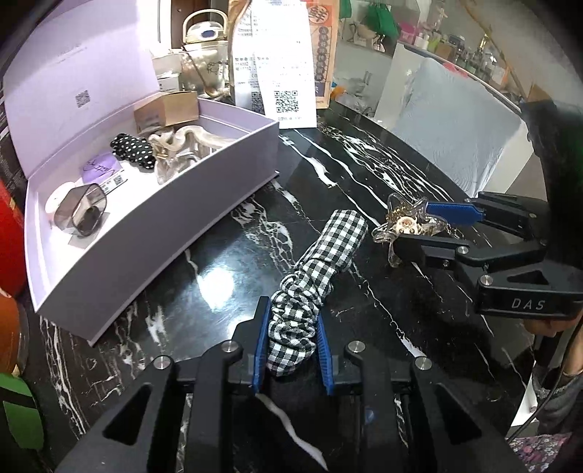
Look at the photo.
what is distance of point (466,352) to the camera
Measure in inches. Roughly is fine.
About 5 inches

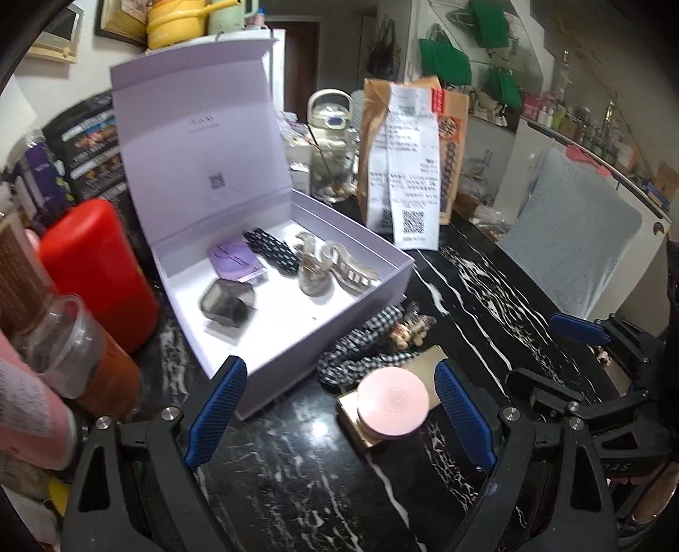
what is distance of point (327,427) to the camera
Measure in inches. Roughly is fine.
About 8 inches

